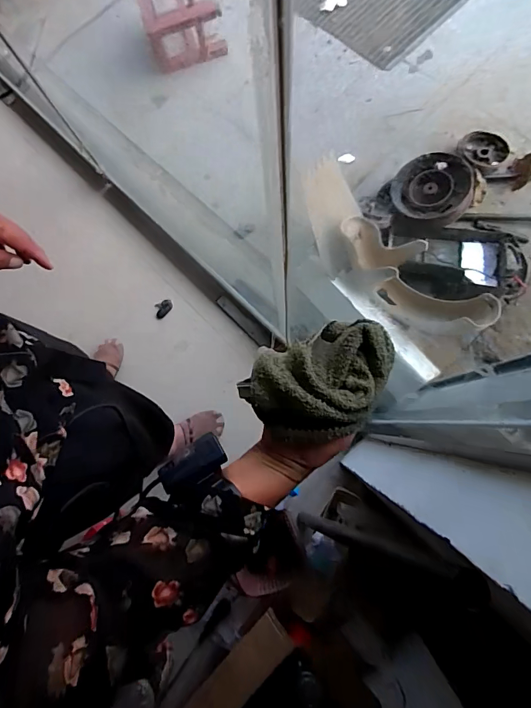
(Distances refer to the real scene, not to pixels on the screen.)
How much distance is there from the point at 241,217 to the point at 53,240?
72.5 cm

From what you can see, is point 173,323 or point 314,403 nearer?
point 314,403

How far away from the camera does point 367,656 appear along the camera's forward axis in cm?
114.5

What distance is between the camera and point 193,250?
1.443 m

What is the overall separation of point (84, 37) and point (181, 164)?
2.859ft

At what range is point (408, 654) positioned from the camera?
3.663 ft

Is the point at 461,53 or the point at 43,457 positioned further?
the point at 461,53

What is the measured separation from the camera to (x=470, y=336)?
1346mm

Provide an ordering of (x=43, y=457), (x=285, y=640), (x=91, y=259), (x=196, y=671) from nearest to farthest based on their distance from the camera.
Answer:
(x=43, y=457) → (x=285, y=640) → (x=196, y=671) → (x=91, y=259)

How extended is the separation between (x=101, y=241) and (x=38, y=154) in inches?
21.83

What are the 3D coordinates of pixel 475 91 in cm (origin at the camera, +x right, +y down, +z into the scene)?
(76.7, -98.0, 148.7)

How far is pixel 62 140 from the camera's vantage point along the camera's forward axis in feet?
5.096

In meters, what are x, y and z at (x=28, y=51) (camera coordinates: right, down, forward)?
(-1.096, -1.397, 1.656)

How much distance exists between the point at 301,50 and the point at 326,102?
1.001 ft

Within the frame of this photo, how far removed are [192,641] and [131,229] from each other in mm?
1348

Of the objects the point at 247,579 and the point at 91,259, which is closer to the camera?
the point at 247,579

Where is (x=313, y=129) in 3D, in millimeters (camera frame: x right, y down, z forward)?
(176, -870, 1501)

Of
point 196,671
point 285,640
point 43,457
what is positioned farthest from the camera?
point 196,671

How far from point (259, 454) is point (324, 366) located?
0.120m

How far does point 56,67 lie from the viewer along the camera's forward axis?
1.674 metres

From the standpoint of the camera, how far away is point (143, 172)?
151.7cm

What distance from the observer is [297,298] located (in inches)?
51.02

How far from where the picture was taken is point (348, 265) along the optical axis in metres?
1.268
